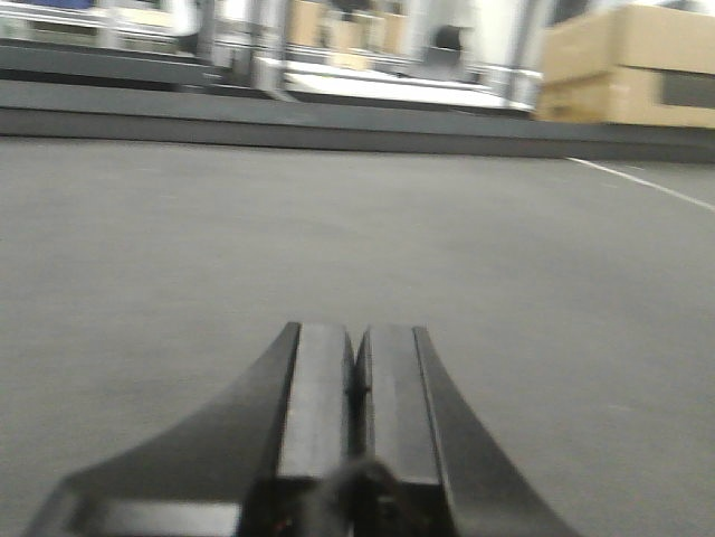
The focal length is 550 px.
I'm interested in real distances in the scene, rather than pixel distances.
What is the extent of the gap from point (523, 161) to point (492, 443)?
1171 millimetres

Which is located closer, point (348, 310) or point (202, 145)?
point (348, 310)

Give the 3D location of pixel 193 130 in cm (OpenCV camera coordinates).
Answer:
(-26.6, -19.8, 97.4)

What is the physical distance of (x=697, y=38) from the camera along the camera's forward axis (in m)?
1.33

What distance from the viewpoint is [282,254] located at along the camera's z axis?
550 mm

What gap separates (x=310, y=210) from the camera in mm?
682

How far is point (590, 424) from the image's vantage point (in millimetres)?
358

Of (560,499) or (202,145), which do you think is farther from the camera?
(202,145)

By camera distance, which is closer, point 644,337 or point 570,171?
point 644,337

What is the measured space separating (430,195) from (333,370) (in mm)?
733

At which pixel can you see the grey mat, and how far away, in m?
(169, 257), 0.509 m

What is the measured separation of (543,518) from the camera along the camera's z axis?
0.222 feet

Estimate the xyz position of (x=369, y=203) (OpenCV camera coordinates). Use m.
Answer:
(0.033, -0.054, 0.741)

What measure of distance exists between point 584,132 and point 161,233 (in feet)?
3.64

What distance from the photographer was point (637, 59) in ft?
4.30

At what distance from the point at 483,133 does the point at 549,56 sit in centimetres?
56.3

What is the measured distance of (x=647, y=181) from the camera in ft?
3.79

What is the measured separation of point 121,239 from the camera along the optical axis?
53.5 cm
